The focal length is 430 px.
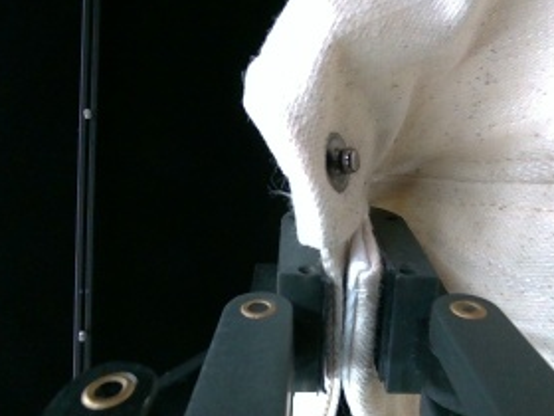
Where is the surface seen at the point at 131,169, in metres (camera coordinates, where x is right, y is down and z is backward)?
(-0.369, -0.098, -1.120)

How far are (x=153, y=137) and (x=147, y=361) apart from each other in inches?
23.19

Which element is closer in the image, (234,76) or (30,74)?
(30,74)

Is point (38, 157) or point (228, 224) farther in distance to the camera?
point (228, 224)

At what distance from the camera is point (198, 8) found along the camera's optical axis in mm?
1175

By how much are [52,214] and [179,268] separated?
1.089 feet

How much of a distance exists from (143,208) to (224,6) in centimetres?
59.6

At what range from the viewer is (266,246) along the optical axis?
124.8 cm

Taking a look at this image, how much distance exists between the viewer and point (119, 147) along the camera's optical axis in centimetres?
111.0

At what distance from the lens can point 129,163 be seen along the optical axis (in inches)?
44.04

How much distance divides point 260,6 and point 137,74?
40.2cm

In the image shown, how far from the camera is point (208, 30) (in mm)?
1183

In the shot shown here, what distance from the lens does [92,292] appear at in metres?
1.09

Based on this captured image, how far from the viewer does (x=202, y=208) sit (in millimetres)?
1184

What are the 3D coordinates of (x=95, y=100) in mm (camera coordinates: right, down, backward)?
(-445, -266, -1089)

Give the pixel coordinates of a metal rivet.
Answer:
[339,159]

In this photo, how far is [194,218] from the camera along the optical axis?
3.859 feet
